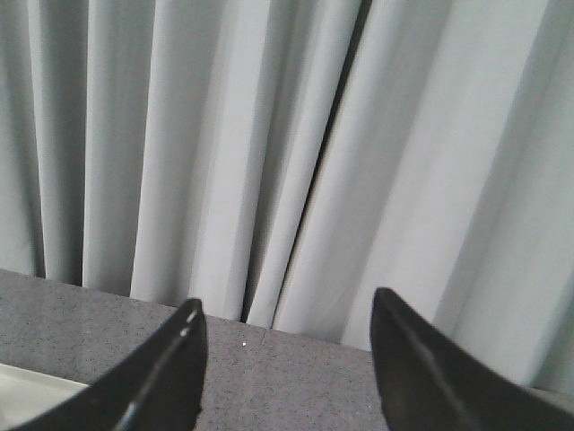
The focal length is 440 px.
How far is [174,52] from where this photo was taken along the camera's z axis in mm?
595

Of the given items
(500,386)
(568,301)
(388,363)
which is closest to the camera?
(500,386)

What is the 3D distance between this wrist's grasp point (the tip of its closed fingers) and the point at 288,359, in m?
0.57

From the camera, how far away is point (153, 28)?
0.61m

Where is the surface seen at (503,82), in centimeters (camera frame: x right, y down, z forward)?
(27.1, -15.2, 54.9)

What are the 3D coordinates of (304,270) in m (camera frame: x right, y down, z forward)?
(0.031, 0.099, 0.667)

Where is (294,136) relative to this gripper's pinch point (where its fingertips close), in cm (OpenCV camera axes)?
(1.1, -12.8, 49.4)

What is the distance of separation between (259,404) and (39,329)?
0.32 m

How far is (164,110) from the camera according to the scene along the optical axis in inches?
24.40

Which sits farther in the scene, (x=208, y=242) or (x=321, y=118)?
(x=208, y=242)

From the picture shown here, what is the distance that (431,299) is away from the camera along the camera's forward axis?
2.162 ft

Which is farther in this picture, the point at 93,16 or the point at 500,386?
the point at 93,16

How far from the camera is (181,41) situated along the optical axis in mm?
594

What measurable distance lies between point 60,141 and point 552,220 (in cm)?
72.2

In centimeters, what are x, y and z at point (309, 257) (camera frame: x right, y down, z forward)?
(3.8, 7.7, 65.7)

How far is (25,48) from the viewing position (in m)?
0.64

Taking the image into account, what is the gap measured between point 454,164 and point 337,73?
0.655ft

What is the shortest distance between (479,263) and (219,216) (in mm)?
396

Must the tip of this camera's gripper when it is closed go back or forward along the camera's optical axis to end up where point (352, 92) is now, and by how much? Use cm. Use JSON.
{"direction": "forward", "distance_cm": 45.8}

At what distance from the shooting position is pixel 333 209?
631 mm

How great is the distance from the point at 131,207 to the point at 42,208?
0.433 feet

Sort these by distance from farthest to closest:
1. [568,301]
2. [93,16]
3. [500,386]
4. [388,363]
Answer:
[568,301], [93,16], [388,363], [500,386]

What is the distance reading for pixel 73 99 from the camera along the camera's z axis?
0.67 metres

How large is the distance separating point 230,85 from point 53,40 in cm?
25.5

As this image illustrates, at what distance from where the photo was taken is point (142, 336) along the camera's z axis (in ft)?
2.11

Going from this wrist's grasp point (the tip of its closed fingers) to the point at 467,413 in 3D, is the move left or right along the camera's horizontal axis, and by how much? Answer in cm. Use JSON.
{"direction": "right", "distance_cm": 2.2}

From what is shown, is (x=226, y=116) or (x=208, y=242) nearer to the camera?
(x=226, y=116)
